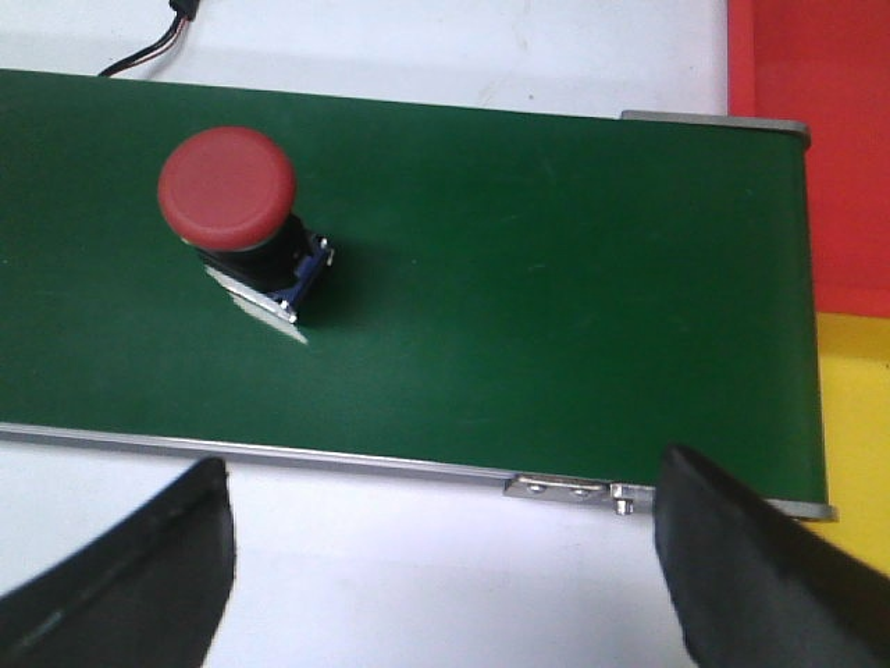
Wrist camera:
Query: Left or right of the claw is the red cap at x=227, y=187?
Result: left
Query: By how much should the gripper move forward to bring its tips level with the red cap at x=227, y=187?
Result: 9.0 centimetres
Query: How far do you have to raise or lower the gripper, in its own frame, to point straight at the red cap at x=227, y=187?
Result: up 3.9 centimetres
